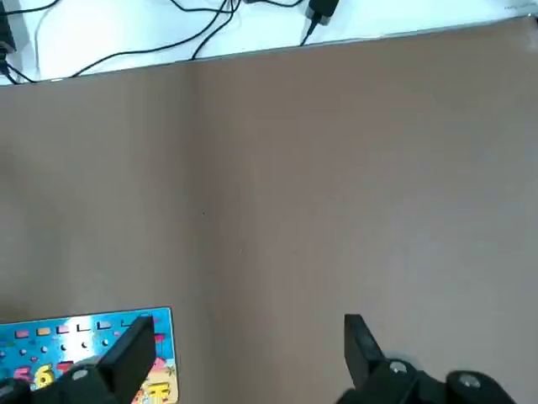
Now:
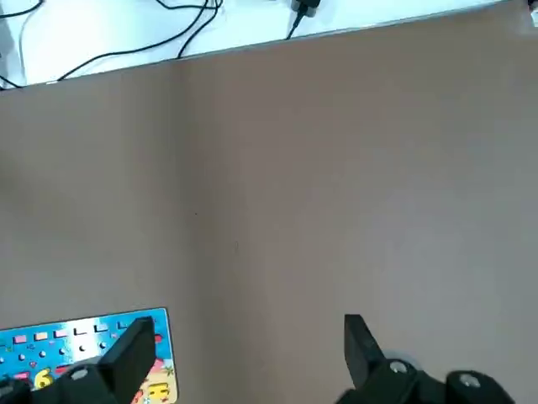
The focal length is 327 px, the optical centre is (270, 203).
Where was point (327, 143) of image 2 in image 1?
[336, 150]
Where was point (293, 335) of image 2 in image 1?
[296, 340]
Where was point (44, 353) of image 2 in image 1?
[45, 348]
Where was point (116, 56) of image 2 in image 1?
[130, 55]
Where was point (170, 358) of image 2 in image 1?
[172, 358]
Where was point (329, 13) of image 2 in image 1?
[343, 22]
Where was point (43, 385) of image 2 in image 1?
[43, 381]
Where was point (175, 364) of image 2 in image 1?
[177, 364]
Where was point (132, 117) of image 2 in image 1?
[144, 116]
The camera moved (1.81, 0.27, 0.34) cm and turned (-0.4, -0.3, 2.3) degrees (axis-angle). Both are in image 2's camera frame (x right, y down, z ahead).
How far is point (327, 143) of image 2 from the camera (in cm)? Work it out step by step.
Match in image 1: (336, 150)
Lens distortion: small
With the camera's turn undone = (336, 150) rotated by (0.4, 0.3, -2.3) degrees = (336, 145)
Shift in x = 336 − 327 = 9 px, too small to triangulate
Estimated depth ≈ 62.8 cm
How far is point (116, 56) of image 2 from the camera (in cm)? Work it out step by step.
Match in image 1: (130, 55)
Lens distortion: small
With the camera's turn undone = (130, 55) rotated by (0.4, 0.3, -2.3) degrees = (126, 58)
Shift in x = 126 − 116 = 10 px
Pixels from centre = 126 − 270 = -144 px
Depth = (focal length × move right − pixels from centre × move ahead) / shift = (327 × 1.81 − (-144) × 0.34) / 10 = (591.87 − (-48.96)) / 10 = 640.83 / 10 = 64.1 cm
